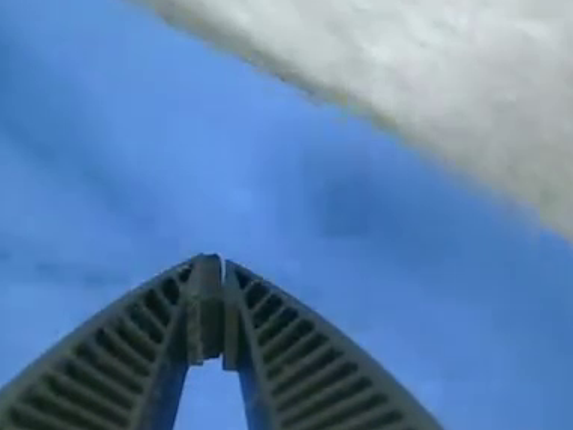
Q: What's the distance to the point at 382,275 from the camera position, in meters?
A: around 0.171 meters
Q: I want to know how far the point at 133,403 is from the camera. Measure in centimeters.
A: around 9.4 centimeters
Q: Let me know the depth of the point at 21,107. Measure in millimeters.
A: around 145 millimeters
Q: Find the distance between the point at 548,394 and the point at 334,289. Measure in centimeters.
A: around 6.2 centimeters
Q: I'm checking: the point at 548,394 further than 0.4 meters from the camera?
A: no
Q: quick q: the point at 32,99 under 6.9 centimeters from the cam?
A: no
